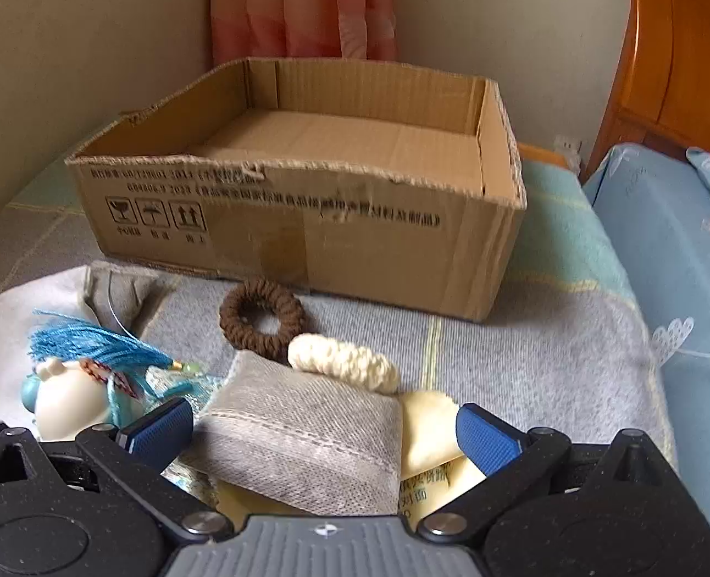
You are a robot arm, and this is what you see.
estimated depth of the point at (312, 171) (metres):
0.172
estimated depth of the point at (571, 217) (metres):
0.311
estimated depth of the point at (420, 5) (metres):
0.881
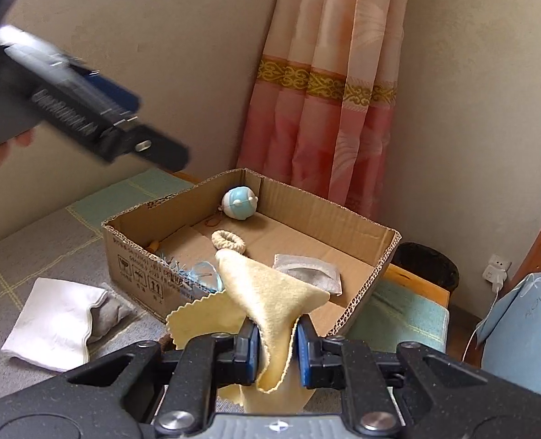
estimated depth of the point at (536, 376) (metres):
0.502
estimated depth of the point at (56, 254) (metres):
0.381
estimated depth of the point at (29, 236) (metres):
0.399
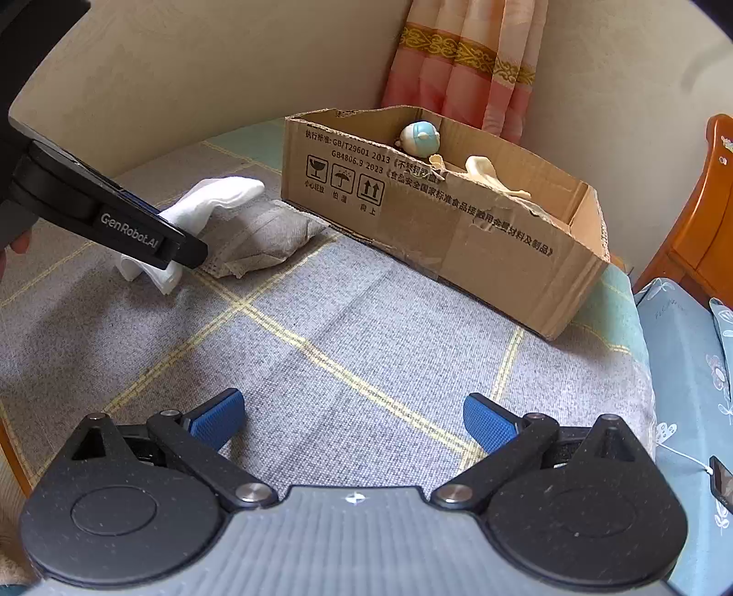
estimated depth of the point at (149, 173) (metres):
0.297
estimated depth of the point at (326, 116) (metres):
0.266
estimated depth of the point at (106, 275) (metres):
0.190
